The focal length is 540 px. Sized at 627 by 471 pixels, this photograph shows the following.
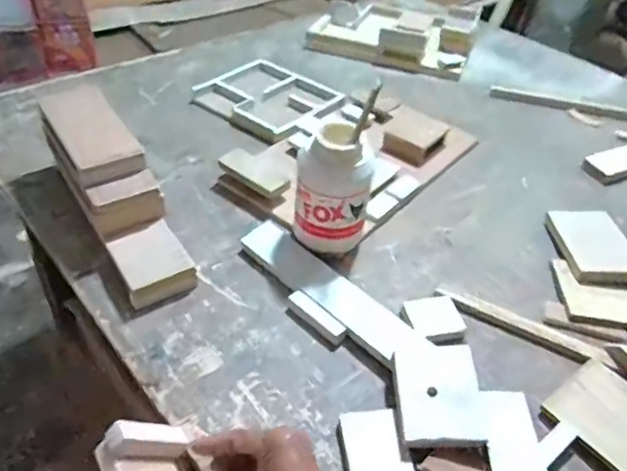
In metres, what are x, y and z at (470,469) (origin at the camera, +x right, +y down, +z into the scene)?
(0.148, 0.220, 0.504)

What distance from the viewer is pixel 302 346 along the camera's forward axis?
63.0 cm

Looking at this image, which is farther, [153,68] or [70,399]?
[70,399]

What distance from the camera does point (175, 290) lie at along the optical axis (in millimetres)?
657

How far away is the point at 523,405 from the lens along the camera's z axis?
0.565m

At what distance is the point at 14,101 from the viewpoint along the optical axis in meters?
1.032

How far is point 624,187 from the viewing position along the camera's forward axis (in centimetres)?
101.5

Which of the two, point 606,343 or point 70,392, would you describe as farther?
point 70,392

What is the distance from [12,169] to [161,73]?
408 mm

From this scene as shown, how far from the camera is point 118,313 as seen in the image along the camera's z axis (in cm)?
63.9

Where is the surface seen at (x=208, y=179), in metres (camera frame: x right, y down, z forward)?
(-0.166, -0.089, 0.847)

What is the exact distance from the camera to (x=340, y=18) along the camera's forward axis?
4.654 ft

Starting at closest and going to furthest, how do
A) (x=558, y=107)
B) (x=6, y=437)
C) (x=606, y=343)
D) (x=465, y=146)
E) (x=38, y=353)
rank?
(x=606, y=343) → (x=465, y=146) → (x=558, y=107) → (x=6, y=437) → (x=38, y=353)

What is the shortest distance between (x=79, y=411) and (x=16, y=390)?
0.217 meters

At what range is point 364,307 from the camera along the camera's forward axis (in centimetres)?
64.2

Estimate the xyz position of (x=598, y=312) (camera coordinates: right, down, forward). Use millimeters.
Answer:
(380, 102, 715)

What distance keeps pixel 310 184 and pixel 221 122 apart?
1.312 ft

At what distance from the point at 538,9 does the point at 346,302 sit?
2.006 metres

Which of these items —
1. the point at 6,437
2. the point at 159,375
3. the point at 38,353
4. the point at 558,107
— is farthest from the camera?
the point at 38,353

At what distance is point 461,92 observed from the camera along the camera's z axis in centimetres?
122.2

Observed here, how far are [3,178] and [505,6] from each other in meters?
1.661

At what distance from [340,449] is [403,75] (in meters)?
0.959

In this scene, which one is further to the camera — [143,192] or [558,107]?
[558,107]
